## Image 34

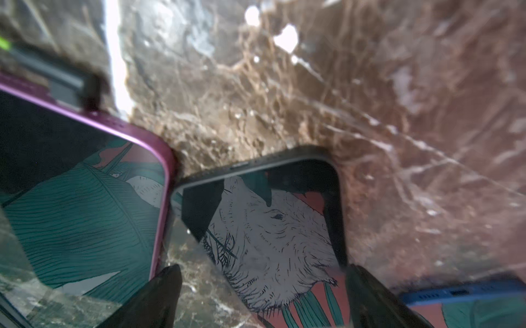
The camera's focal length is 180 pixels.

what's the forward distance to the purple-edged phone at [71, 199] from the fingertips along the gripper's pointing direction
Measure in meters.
0.008 metres
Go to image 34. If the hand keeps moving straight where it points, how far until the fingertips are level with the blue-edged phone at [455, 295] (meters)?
0.007 metres
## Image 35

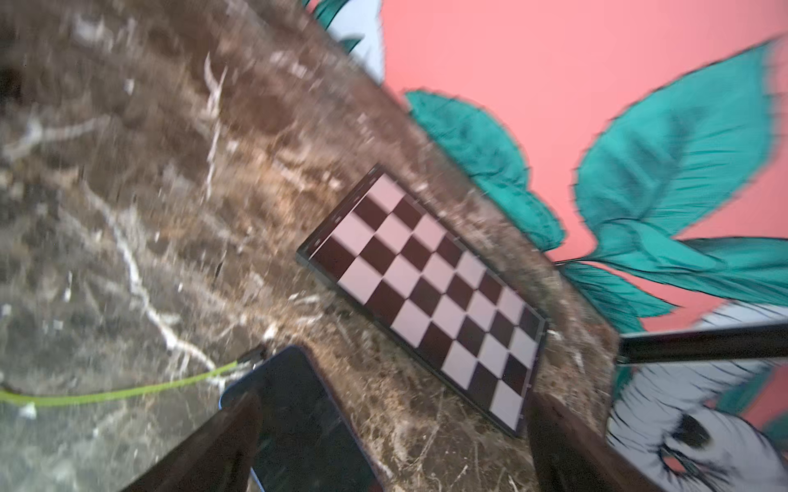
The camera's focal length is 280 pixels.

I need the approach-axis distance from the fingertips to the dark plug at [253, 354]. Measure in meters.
0.109 metres
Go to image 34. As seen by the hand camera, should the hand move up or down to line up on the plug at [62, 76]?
up
